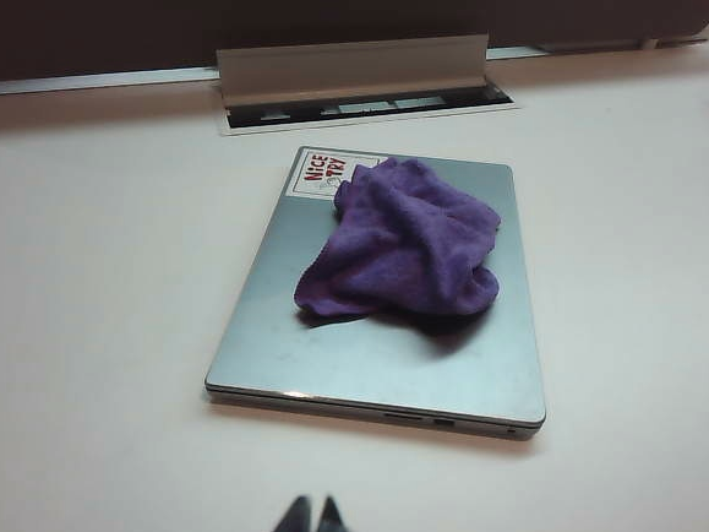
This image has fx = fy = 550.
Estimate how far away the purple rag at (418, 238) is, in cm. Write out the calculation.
Actual size ≈ 13.8 cm
Endpoints: (327, 240), (496, 237)
Size in the image = sqrt((496 - 327)^2 + (240 - 237)^2) = 169 px
Distance = focal length * actual size / size in the image = 550 * 13.8 / 169 = 44.9 cm
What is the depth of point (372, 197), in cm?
45.9
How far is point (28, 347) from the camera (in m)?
0.411
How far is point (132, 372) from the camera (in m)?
0.398
